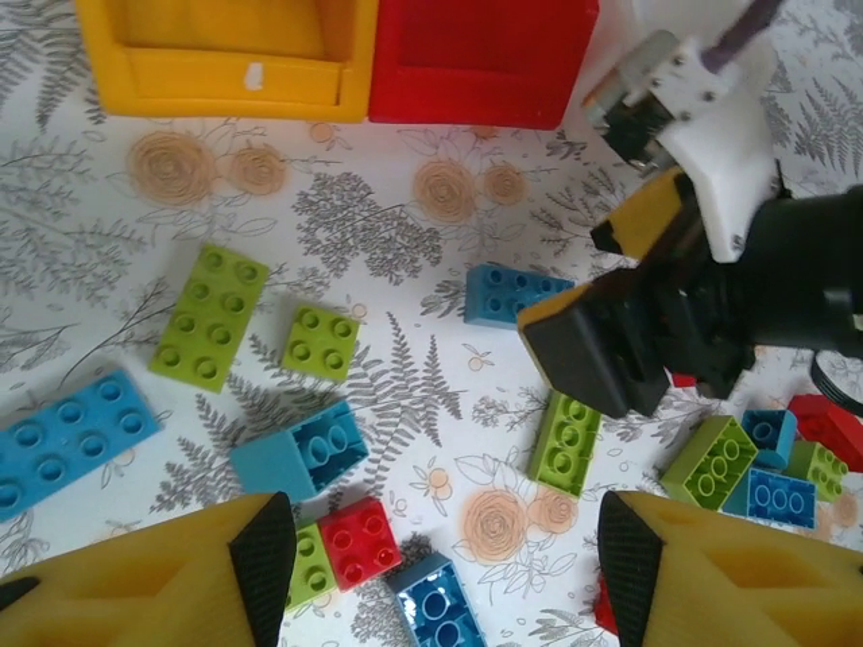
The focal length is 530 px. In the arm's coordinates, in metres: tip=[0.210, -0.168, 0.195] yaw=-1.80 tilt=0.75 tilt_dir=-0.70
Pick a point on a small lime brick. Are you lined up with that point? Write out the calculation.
Small lime brick: at (321, 340)
Going straight down, the gripper lands at: (313, 468)
Gap right in the image ≈ 0.005 m
Gap up in the image ≈ 0.059 m
Image right, in the arm's axes = (cos(yaw), sin(yaw)) = (cos(-1.80), sin(-1.80)) = (-0.227, -0.974)
Image up, in the arm's axes = (-sin(yaw), cos(yaw)) = (0.974, -0.227)
Move = gap right × image right + gap up × image up = 0.005 × (-0.227, -0.974) + 0.059 × (0.974, -0.227) = (0.056, -0.018) m
New position = tip + move = (0.210, -0.168) + (0.056, -0.018) = (0.266, -0.186) m
Distance to move = √(0.056² + (-0.018)²) = 0.059 m
Lined up (within 0.02 m)? 0.059 ≥ 0.02, so no
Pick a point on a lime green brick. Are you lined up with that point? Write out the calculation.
Lime green brick: at (718, 457)
Going straight down, the gripper lands at: (313, 468)
Gap right in the image ≈ 0.253 m
Gap up in the image ≈ -0.006 m, after correcting for the viewing angle (in raw pixels, the point is above the landing spot)
Image right, in the arm's axes = (cos(yaw), sin(yaw)) = (cos(-1.80), sin(-1.80)) = (-0.227, -0.974)
Image up, in the arm's axes = (-sin(yaw), cos(yaw)) = (0.974, -0.227)
Move = gap right × image right + gap up × image up = 0.253 × (-0.227, -0.974) + (-0.006) × (0.974, -0.227) = (-0.063, -0.245) m
New position = tip + move = (0.210, -0.168) + (-0.063, -0.245) = (0.147, -0.413) m
Distance to move = √((-0.063)² + (-0.245)²) = 0.253 m
Lined up (within 0.02 m)? 0.253 ≥ 0.02, so no
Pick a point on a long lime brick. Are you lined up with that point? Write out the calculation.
Long lime brick: at (813, 464)
Going straight down, the gripper lands at: (313, 468)
Gap right in the image ≈ 0.348 m
Gap up in the image ≈ -0.013 m
Image right, in the arm's axes = (cos(yaw), sin(yaw)) = (cos(-1.80), sin(-1.80)) = (-0.227, -0.974)
Image up, in the arm's axes = (-sin(yaw), cos(yaw)) = (0.974, -0.227)
Move = gap right × image right + gap up × image up = 0.348 × (-0.227, -0.974) + (-0.013) × (0.974, -0.227) = (-0.092, -0.336) m
New position = tip + move = (0.210, -0.168) + (-0.092, -0.336) = (0.118, -0.504) m
Distance to move = √((-0.092)² + (-0.336)²) = 0.348 m
Lined up (within 0.02 m)? 0.348 ≥ 0.02, so no
